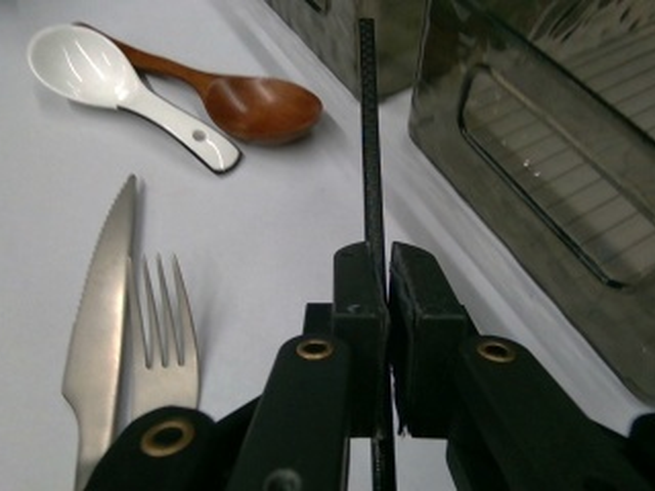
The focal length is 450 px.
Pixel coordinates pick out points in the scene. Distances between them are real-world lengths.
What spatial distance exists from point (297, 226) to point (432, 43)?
88 millimetres

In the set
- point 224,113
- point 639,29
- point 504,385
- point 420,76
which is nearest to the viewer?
point 504,385

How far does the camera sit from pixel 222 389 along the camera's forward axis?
156 mm

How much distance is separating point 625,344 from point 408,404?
101mm

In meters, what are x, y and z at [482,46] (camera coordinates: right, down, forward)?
(0.049, -0.063, 0.139)

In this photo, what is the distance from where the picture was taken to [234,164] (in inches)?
8.25

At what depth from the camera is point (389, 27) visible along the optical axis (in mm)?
193

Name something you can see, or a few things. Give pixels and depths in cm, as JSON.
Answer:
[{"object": "knife", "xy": [101, 307], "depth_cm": 17.2}]

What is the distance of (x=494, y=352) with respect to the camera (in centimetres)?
6.9

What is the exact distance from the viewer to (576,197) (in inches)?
5.37

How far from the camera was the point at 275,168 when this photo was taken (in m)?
0.21

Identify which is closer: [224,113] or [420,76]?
[420,76]

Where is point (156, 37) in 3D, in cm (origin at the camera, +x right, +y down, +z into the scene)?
(-10.3, -12.5, 26.9)

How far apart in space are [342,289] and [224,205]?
0.13 metres

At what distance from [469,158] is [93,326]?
0.16 metres

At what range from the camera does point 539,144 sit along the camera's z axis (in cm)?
13.9

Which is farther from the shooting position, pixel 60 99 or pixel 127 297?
pixel 60 99

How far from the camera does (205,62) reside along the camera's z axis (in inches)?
9.94
